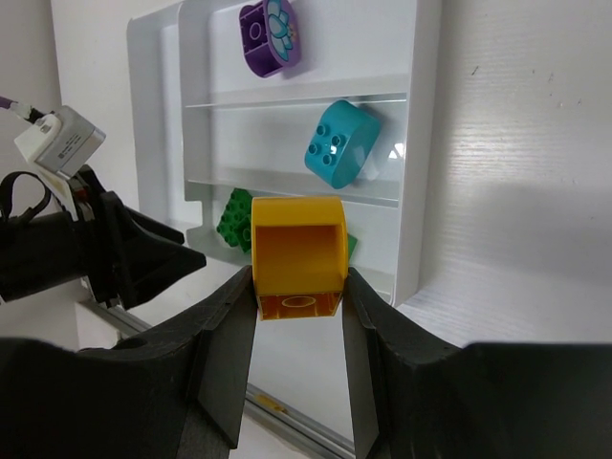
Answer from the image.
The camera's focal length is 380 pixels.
Judging by the image, how wide do you think the orange lego @ (296, 253) is? Roughly is fine. -> 3 cm
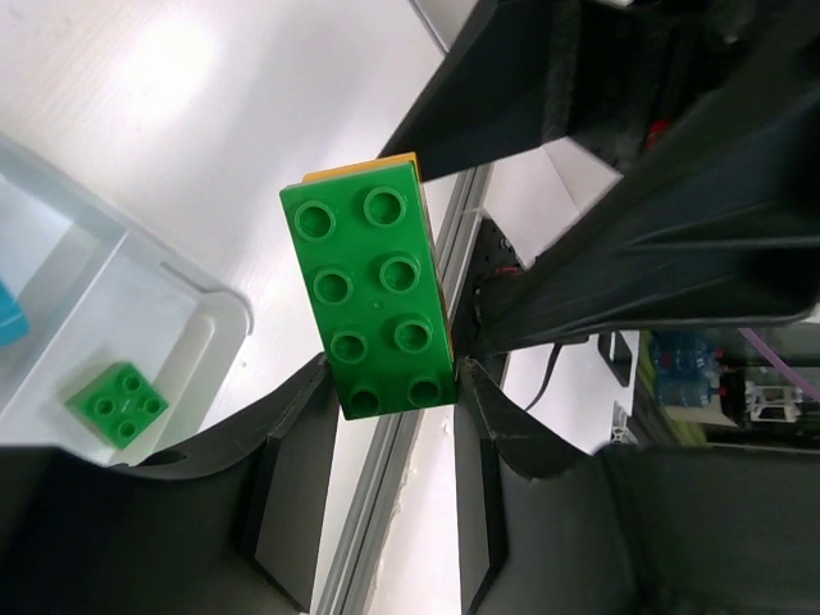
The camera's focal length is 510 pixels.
Judging by the image, how wide do you think the green brick @ (373, 301) is? Roughly is fine. -> 3 cm
